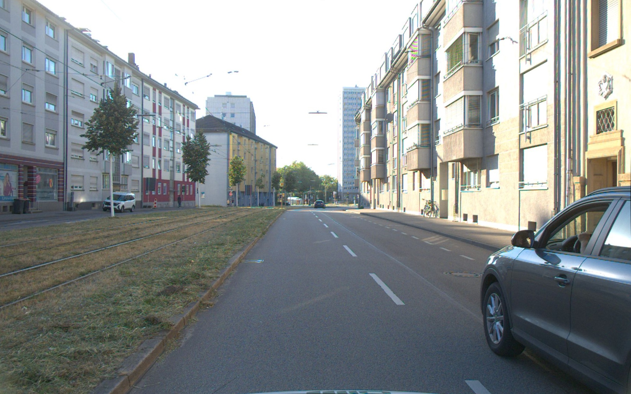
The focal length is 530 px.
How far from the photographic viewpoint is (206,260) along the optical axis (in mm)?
10871

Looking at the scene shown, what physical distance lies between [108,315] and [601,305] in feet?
16.9

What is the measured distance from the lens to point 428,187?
34.9m

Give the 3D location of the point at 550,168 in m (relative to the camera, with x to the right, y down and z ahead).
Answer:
(7.67, -0.80, 17.68)

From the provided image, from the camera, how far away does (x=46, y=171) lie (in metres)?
46.1

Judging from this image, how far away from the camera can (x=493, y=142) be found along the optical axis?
74.7 ft

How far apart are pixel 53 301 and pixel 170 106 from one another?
72266 mm

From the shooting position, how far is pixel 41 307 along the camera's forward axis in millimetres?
6857

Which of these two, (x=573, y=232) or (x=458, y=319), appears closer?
(x=573, y=232)

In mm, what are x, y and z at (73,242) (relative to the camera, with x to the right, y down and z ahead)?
(-7677, 1452, 16507)

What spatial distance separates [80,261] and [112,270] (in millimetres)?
2201

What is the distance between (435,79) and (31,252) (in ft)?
85.0

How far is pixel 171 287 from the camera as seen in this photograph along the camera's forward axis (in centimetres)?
724

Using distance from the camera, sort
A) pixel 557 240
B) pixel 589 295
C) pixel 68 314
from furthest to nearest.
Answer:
pixel 68 314, pixel 557 240, pixel 589 295

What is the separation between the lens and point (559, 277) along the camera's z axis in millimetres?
4000

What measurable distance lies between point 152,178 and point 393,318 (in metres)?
63.8

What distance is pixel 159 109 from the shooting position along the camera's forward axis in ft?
235

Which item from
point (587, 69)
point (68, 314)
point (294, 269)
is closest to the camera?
point (68, 314)

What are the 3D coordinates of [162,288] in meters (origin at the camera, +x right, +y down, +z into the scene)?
(-2.31, 1.31, 7.72)

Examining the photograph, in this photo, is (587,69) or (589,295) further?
(587,69)

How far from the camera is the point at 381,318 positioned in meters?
6.61

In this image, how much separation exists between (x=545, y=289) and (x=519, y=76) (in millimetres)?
17796
